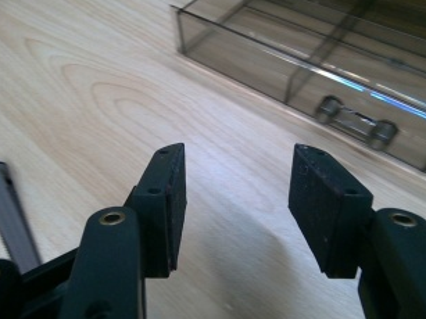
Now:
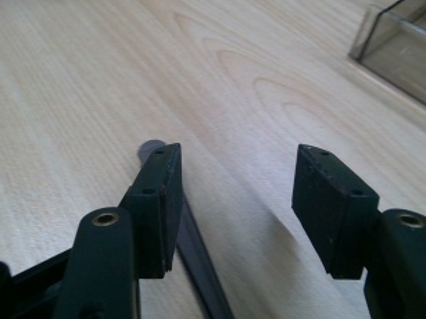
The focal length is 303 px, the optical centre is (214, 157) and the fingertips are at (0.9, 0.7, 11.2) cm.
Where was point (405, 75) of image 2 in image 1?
[221, 60]
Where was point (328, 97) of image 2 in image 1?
[156, 89]
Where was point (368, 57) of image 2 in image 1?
[192, 50]
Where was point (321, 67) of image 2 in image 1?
[153, 64]
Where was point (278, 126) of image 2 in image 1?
[109, 120]
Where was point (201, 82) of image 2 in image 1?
[44, 95]
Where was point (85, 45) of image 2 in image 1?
out of view
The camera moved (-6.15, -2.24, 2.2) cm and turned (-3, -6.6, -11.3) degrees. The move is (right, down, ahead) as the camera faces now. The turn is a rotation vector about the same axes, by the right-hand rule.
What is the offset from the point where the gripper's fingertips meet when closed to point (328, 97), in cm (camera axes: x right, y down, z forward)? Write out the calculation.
Match in image 1: (156, 89)
Lens distortion: small
With the camera's turn undone = (156, 89) rotated by (3, 6.6, 11.3) degrees = (207, 66)
Shift in x = 207 - 328 = -121 px
Pixels from centre = 207 - 214 = -7 px
Depth = (focal length * move right - pixels from centre * move ahead) / shift = (303 * (-6.15) - (-7) * 2.2) / (-121) = (-1863.45 - (-15.4)) / (-121) = -1848.05 / (-121) = 15.3 cm
Right of the camera = (x - centre x) * depth / focal length = (328 - 214) * 15.3 / 303 = 5.8 cm
Down from the camera = (y - centre y) * depth / focal length = (97 - 157) * 15.3 / 303 = -3.0 cm
From the fingertips = (right, down, depth) - fingertips = (5.8, -3.0, 15.3) - (0.9, 0.7, 11.2) = (4.9, -3.7, 4.1) cm
Between the fingers? no
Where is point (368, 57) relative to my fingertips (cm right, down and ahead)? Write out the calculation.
Match in image 1: (192, 50)
Lens distortion: small
With the camera's turn undone = (192, 50) rotated by (3, 6.6, 11.3) degrees = (250, 33)
Shift in x = 250 - 368 = -118 px
Pixels from centre = 250 - 214 = 36 px
Depth = (focal length * move right - pixels from centre * move ahead) / shift = (303 * (-6.15) - 36 * 2.2) / (-118) = (-1863.45 - 79.2) / (-118) = -1942.65 / (-118) = 16.5 cm
Right of the camera = (x - centre x) * depth / focal length = (368 - 214) * 16.5 / 303 = 8.4 cm
Down from the camera = (y - centre y) * depth / focal length = (57 - 157) * 16.5 / 303 = -5.4 cm
From the fingertips = (right, down, depth) - fingertips = (8.4, -5.4, 16.5) - (0.9, 0.7, 11.2) = (7.5, -6.1, 5.3) cm
Between the fingers? no
